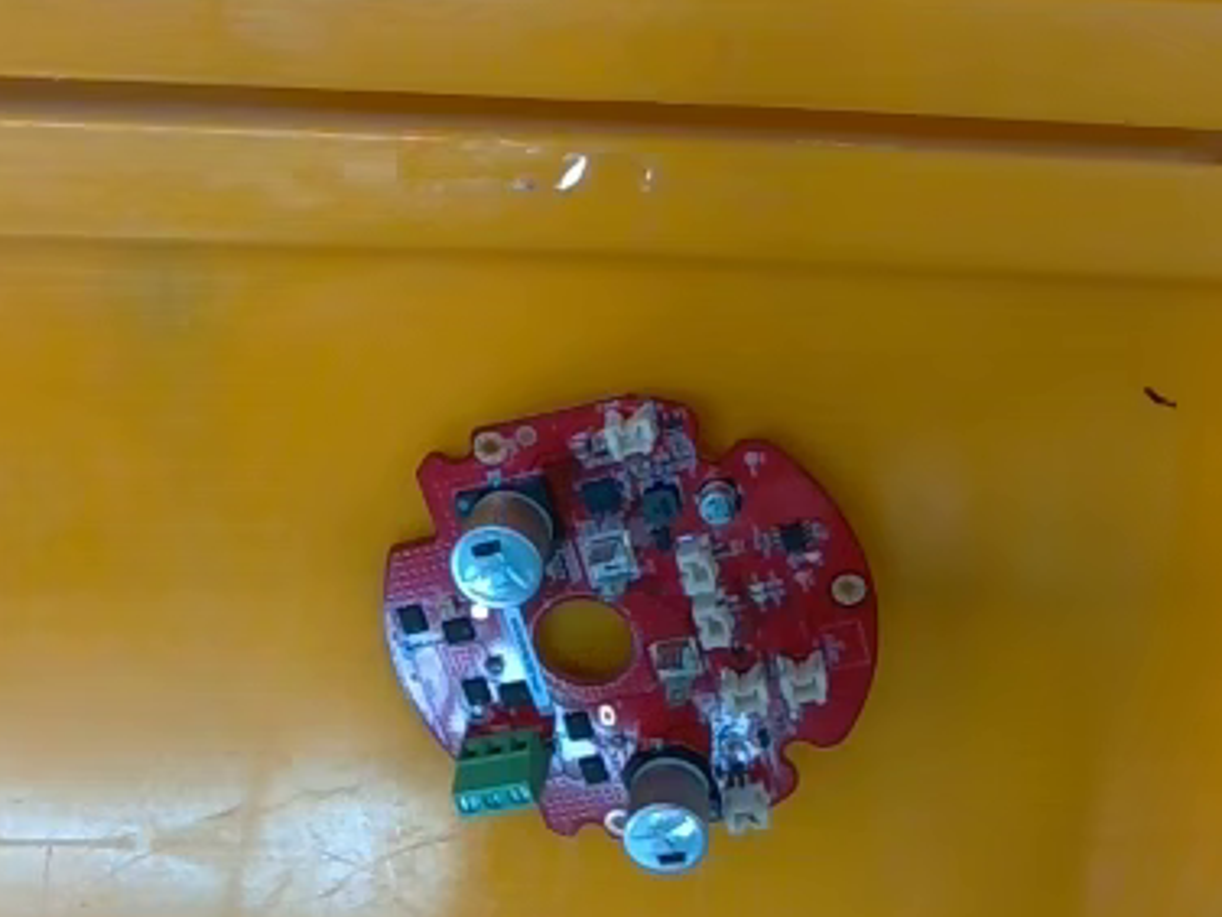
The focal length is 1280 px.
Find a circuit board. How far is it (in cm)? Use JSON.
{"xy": [745, 609], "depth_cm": 23.3}
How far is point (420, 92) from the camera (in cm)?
15.1
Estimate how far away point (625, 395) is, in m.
0.231
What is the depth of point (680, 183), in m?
0.157
